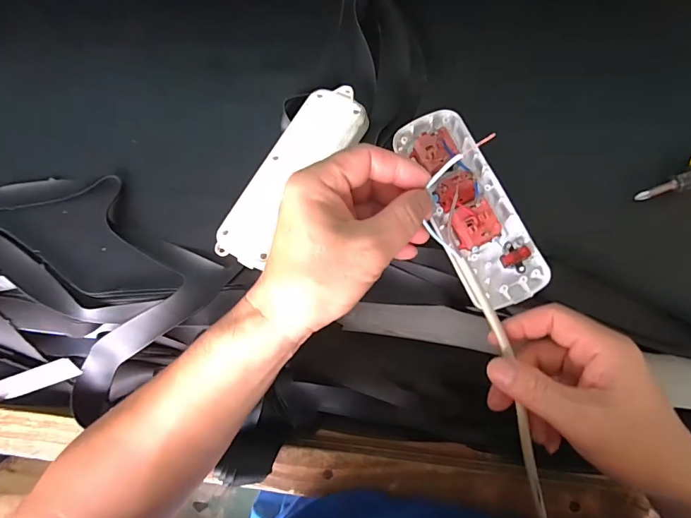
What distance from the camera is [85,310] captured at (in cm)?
34.4

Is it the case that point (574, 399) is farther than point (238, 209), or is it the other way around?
point (238, 209)

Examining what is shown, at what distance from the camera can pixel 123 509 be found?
0.232m

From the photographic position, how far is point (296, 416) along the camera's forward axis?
342mm

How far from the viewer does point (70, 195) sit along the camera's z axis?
36.5 cm

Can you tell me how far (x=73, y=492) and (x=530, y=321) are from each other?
0.972 feet

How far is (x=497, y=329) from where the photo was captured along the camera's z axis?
0.275m

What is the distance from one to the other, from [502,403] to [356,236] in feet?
0.518

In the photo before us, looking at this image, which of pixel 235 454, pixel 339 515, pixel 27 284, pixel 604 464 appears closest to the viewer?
pixel 604 464

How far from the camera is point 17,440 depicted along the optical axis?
1.210 ft

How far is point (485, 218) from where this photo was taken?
0.296 meters

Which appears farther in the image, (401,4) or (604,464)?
(401,4)

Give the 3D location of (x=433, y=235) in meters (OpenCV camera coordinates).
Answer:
(0.059, -0.016, 0.269)

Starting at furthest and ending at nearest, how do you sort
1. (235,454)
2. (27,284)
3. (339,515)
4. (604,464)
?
(27,284) > (235,454) > (339,515) > (604,464)

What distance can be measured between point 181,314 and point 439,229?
0.217m

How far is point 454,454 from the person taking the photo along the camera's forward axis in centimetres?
34.9

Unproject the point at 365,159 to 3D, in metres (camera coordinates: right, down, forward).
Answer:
(0.012, -0.057, 0.236)

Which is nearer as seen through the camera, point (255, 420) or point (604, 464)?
point (604, 464)

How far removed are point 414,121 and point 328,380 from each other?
0.223 m

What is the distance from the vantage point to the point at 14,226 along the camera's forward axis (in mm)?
372

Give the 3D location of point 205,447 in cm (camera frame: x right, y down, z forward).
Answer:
(-8.5, 11.5, 25.2)

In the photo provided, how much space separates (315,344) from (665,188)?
0.288m

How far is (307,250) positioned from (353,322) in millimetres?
149
